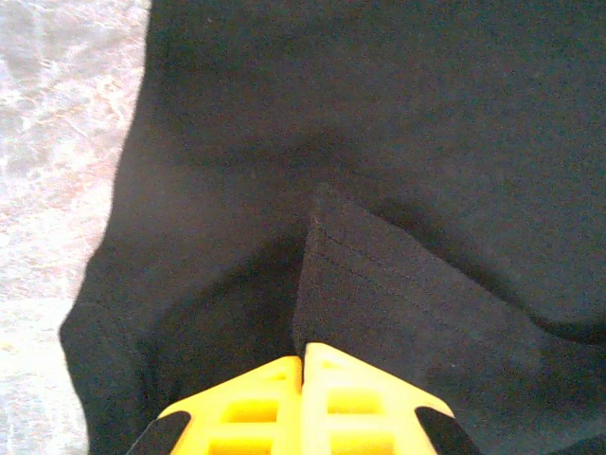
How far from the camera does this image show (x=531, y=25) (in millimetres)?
164

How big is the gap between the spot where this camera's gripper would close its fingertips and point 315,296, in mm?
69

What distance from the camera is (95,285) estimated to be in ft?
0.59

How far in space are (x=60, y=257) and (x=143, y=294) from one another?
0.163 ft

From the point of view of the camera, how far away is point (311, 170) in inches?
6.91

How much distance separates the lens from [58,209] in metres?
0.18

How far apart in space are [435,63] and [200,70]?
0.354 feet

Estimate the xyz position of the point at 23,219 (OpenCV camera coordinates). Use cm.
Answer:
(-13.9, -0.5, 18.6)

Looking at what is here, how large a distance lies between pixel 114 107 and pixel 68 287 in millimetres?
93

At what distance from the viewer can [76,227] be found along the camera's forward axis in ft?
0.61

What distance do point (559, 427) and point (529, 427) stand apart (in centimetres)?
1.3

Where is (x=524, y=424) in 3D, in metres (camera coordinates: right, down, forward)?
(0.104, 0.090, 0.170)

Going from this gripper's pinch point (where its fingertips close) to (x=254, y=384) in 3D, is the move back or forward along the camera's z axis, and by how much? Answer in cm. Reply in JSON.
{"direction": "back", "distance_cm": 2.0}

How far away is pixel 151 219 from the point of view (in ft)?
0.59

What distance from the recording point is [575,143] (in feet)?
0.55

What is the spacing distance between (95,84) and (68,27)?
0.094 feet

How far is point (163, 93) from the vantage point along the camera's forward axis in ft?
0.58

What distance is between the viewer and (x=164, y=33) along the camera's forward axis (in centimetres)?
17.3

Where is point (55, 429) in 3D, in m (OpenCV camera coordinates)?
(-0.129, 0.107, 0.197)

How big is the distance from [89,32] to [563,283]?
0.25 m

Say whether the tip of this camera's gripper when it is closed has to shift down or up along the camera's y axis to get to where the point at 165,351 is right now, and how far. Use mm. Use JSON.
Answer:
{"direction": "down", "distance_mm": 25}

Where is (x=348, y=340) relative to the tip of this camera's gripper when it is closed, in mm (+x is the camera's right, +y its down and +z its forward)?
(21, 14, 69)
